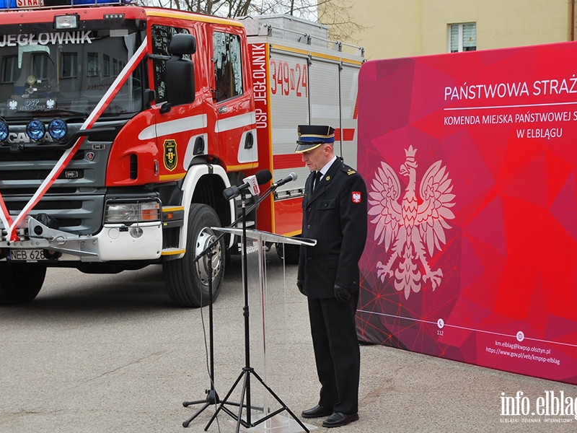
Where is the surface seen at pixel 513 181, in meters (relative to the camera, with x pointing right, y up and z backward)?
(1.72, 0.27, -6.59)

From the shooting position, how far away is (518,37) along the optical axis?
23818 mm

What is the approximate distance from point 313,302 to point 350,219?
2.06 ft

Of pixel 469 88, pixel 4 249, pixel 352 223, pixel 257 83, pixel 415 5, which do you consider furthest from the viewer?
pixel 415 5

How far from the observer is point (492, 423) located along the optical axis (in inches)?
220

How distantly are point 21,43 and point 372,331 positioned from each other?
4.74 m

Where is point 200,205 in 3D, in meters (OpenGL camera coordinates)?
(-0.99, 0.13, -9.72)

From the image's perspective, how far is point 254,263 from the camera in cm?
542

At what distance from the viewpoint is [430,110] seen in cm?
707

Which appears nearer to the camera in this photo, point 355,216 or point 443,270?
point 355,216

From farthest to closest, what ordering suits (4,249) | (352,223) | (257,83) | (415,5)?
(415,5), (257,83), (4,249), (352,223)

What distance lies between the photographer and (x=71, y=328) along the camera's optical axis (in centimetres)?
884

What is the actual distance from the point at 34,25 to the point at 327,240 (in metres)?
4.96

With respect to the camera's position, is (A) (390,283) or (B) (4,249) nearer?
(A) (390,283)

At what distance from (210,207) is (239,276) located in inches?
92.3

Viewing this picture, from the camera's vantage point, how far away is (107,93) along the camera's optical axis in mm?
8667

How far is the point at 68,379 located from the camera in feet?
22.6

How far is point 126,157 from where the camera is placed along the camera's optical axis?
8589 millimetres

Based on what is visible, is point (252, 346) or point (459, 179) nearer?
point (252, 346)

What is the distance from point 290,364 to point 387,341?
2.99 ft

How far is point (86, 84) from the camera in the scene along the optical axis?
8761 millimetres

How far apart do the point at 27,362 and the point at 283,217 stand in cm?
473

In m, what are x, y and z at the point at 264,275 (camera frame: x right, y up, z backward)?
(-0.15, -0.37, -5.40)
